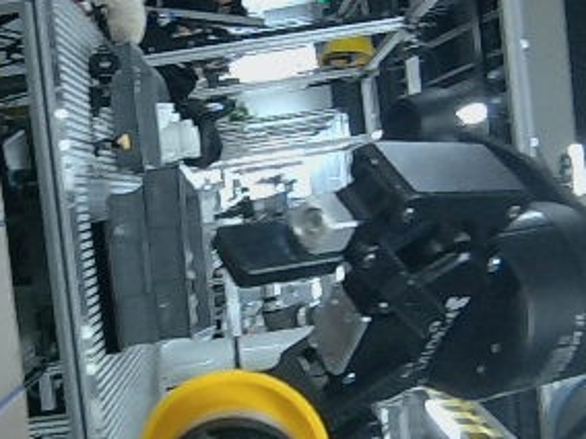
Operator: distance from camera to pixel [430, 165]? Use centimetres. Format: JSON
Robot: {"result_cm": 33.4}
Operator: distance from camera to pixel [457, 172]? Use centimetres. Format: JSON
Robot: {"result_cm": 33.9}
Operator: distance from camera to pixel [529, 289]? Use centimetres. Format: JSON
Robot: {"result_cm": 34.7}
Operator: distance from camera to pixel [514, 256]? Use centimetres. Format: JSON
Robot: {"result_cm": 35.0}
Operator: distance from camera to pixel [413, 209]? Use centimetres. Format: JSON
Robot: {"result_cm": 32.0}
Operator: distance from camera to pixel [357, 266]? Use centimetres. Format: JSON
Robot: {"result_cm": 33.0}
